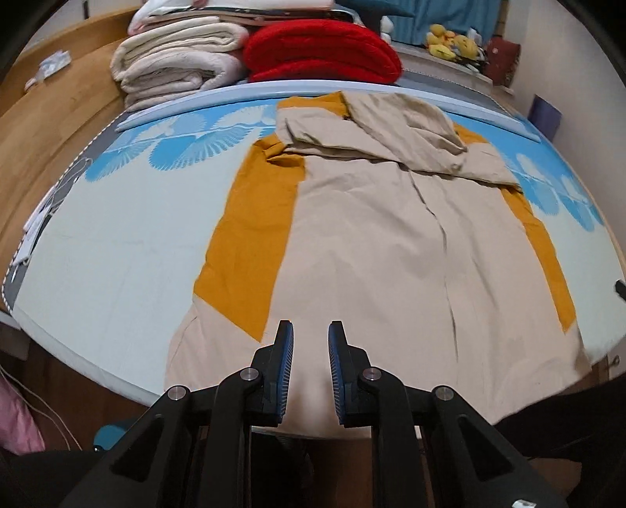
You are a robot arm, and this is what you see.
- How far would I have to move to get from the surface at (506,218) to the surface at (509,274) in a straight line?
- approx. 13.3 cm
- How far would I have to move to get from the surface at (329,118) to the surface at (412,120) in a straight line?
- approx. 18.4 cm
- How far would I have to move to get from the surface at (336,81) to the surface at (220,181) in a straight line?
- approx. 60.1 cm
- Order the surface at (381,229) and the surface at (329,118) by distance to the camera: which is closest?
- the surface at (381,229)
- Which one is farther, camera-wise: the surface at (506,218) or the surface at (509,274)?
- the surface at (506,218)
- If I'm looking through this camera, how far away is the surface at (412,120)?
- approx. 42.4 cm
